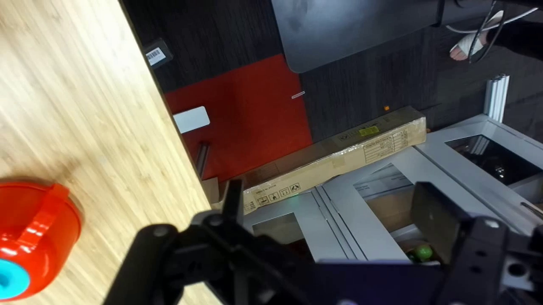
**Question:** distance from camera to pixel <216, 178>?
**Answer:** around 1.455 m

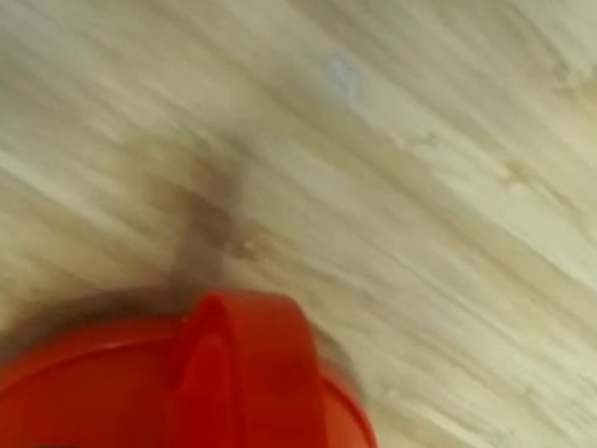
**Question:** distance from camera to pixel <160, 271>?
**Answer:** around 0.239 m

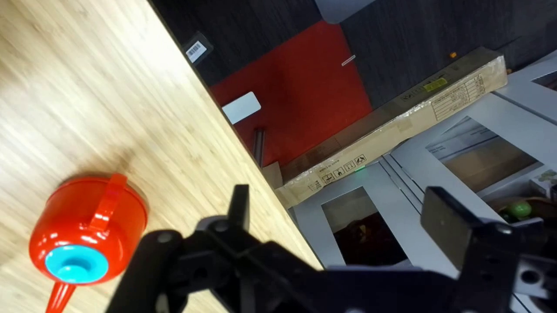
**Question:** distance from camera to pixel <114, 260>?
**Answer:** around 0.329 m

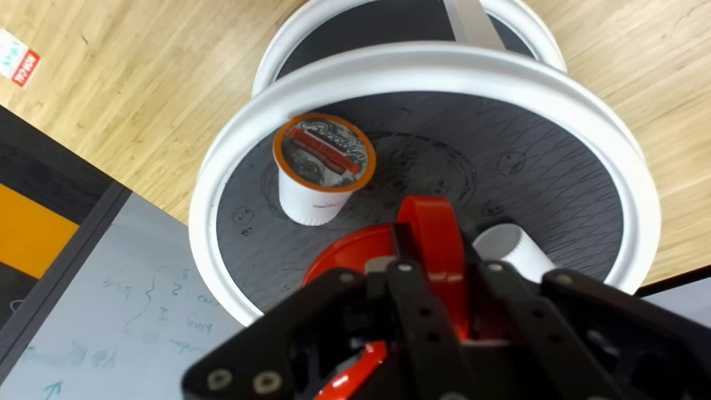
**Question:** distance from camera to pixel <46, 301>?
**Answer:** around 0.799 m

